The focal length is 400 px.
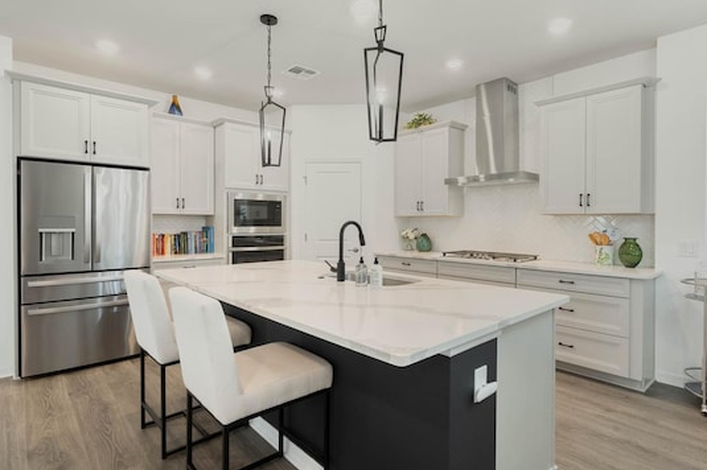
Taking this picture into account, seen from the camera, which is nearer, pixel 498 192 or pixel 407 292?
pixel 407 292

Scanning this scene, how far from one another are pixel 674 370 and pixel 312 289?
304 centimetres

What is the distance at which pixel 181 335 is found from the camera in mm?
1759

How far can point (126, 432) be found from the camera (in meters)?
2.61

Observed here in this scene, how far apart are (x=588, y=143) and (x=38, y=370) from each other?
5.06 meters

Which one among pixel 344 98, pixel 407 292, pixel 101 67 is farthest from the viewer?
pixel 344 98

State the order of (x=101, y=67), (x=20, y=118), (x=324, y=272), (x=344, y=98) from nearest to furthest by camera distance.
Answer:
1. (x=324, y=272)
2. (x=20, y=118)
3. (x=101, y=67)
4. (x=344, y=98)

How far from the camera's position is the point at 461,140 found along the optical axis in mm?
4867

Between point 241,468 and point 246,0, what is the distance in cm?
291

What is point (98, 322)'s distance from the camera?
378 centimetres

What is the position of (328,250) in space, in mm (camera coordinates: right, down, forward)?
(-311, 191, 5289)

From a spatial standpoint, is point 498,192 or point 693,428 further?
point 498,192

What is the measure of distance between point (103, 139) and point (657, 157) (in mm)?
4810

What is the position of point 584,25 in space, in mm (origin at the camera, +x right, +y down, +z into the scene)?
(1775, -1606, 2952)

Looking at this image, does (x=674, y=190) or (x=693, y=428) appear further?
(x=674, y=190)

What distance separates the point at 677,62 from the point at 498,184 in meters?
1.78

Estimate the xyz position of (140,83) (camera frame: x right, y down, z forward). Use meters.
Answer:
(-2.32, -1.67, 4.54)

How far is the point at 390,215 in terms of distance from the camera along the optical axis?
17.8 ft

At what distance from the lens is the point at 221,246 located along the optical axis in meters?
4.82

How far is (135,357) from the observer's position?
158 inches

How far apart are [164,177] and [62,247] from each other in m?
1.28

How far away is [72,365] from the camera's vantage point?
12.0ft

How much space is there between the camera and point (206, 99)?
5120mm
